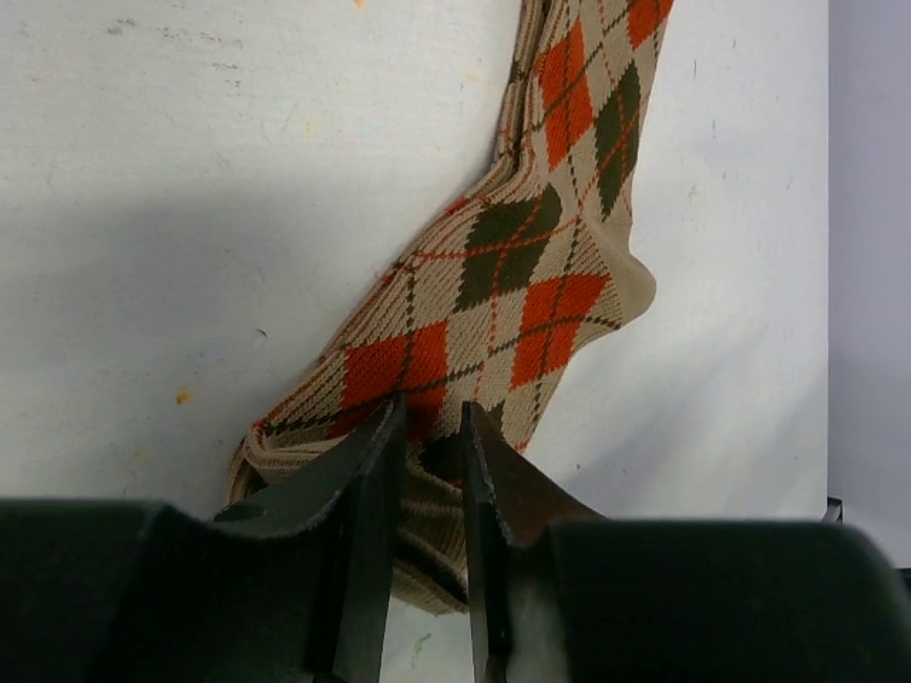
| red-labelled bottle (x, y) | can't see any red-labelled bottle |
| the tan argyle sock seen at (543, 271) ahead of fingertips along the gripper's pointing direction | 57 mm |
